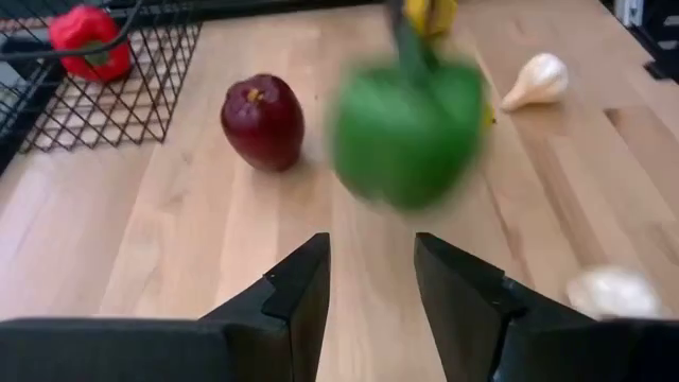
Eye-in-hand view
Could you estimate how far the red apple at (262, 118) is from the camera? Tell me briefly. Answer: 27.6cm, roughly.
How far to the left or right of where the gripper is pointing is the red apple at (262, 118)? Tell me briefly. Answer: 7.5cm left or so.
up/down in my cam frame to face the red apple at (262, 118)
Tell me briefly. Answer: The gripper should go up.
